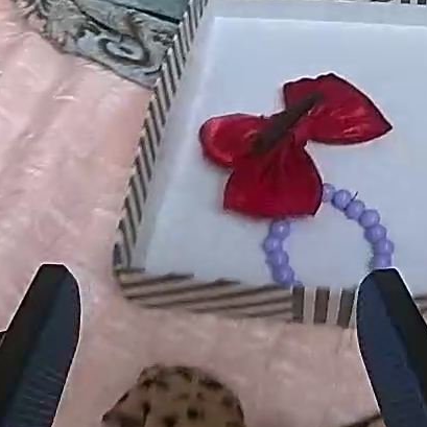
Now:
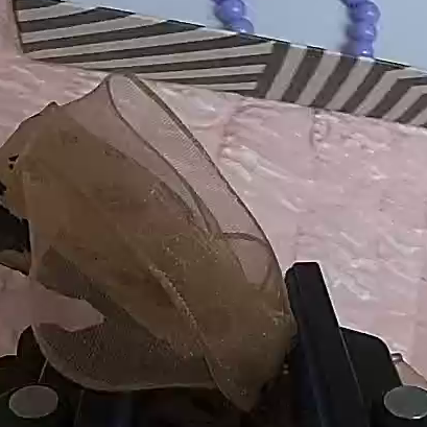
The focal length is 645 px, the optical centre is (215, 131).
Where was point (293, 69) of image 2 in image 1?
[314, 303]
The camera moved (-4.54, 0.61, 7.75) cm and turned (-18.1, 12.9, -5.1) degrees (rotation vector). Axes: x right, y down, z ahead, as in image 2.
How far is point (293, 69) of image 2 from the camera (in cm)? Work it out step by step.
In image 1: (314, 303)
Lens distortion: too large to triangulate
Depth by eye ~ 19.1 cm
